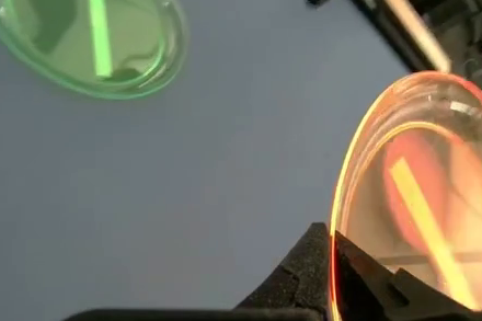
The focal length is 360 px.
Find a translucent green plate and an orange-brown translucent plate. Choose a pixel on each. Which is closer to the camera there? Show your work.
Translucent green plate: pixel (94, 29), depth ≈ 30.2 cm
Orange-brown translucent plate: pixel (439, 210), depth ≈ 16.5 cm
Comparison: 16.5 < 30.2
Closer to the camera: orange-brown translucent plate
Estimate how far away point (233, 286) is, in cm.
33.9
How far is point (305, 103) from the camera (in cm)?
47.2
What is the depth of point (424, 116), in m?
0.162
